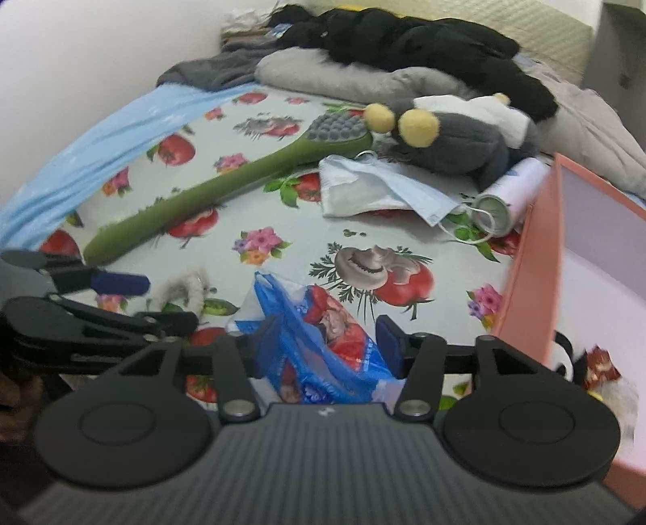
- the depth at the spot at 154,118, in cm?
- 56.4 centimetres.
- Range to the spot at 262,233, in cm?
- 33.1 centimetres.
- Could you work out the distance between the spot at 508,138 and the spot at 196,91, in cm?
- 75.1 centimetres.
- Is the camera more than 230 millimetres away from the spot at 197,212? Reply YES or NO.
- YES.
